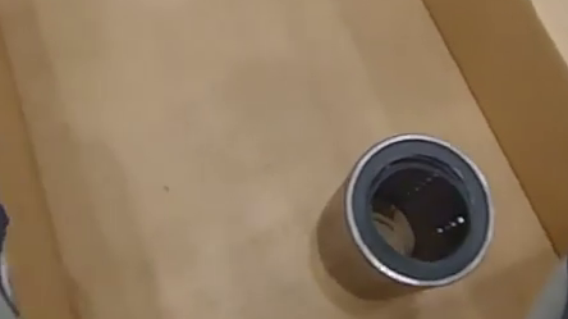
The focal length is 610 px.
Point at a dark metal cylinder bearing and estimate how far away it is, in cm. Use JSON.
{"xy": [410, 220], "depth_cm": 24.2}
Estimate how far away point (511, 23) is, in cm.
25.9
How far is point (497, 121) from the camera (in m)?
0.287
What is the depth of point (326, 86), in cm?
29.3
